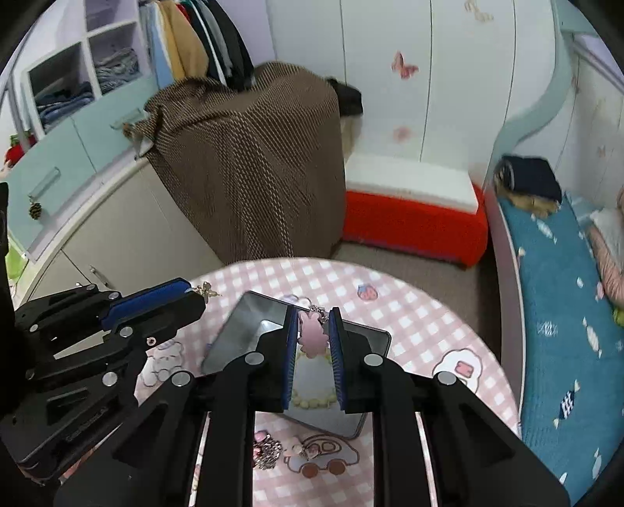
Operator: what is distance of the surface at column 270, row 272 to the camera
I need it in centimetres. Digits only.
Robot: 32.8
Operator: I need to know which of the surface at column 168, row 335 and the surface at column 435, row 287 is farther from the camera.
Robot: surface at column 435, row 287
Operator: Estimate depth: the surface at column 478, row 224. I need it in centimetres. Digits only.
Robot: 84.6
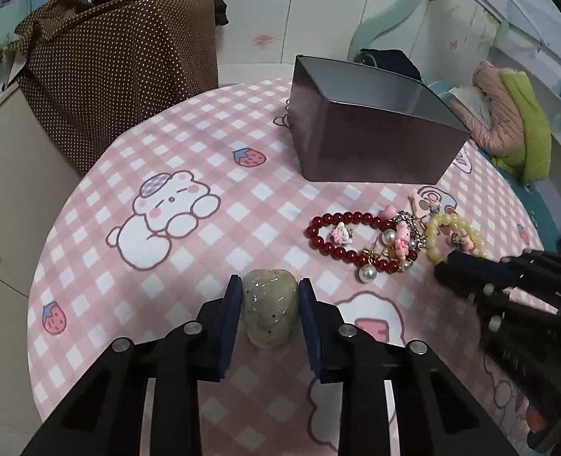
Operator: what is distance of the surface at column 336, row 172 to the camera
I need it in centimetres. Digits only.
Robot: 17.4
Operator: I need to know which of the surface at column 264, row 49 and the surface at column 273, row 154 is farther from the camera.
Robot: surface at column 264, row 49
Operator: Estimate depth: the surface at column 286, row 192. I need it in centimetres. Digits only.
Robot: 17.0
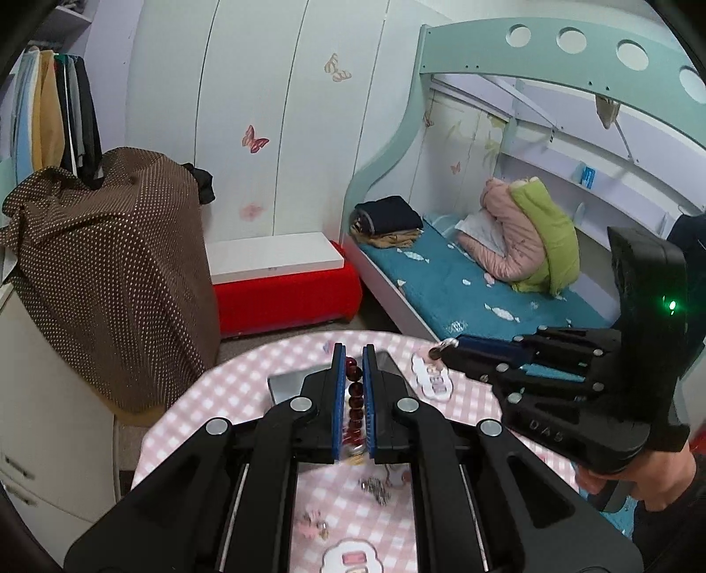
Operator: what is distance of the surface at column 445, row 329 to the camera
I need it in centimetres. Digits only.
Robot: 89.1
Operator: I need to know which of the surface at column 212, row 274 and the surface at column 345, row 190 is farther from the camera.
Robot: surface at column 345, row 190
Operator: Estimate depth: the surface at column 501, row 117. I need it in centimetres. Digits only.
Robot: 142.0
